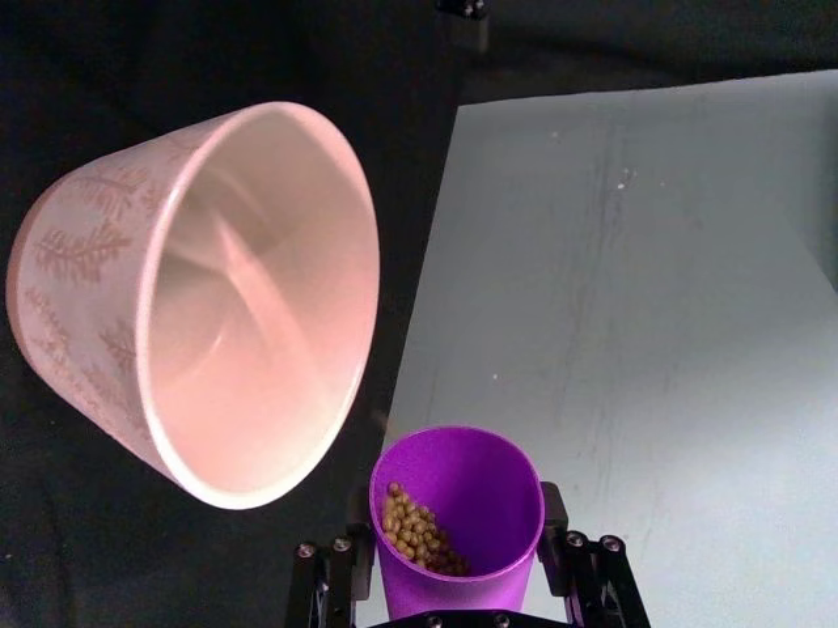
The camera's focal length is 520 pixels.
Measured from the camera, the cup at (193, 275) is 211 millimeters away.
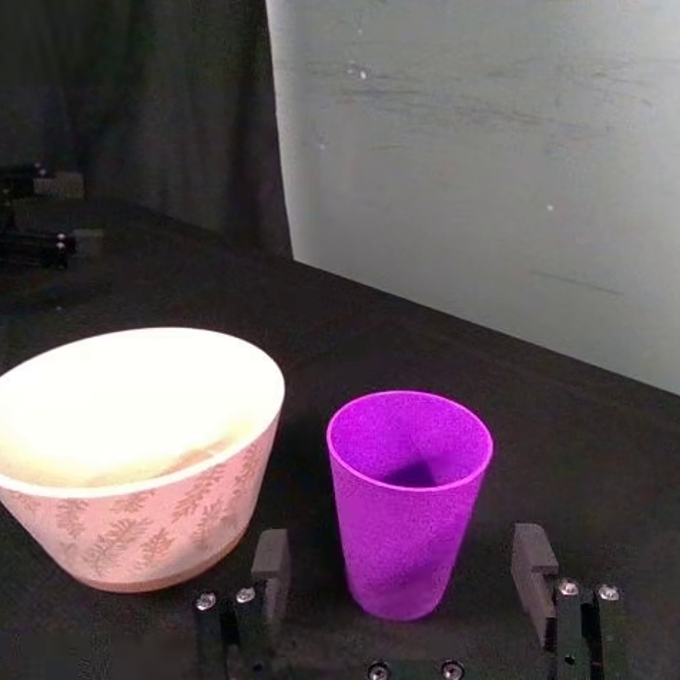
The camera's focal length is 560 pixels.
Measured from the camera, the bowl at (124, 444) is 304 millimeters away.
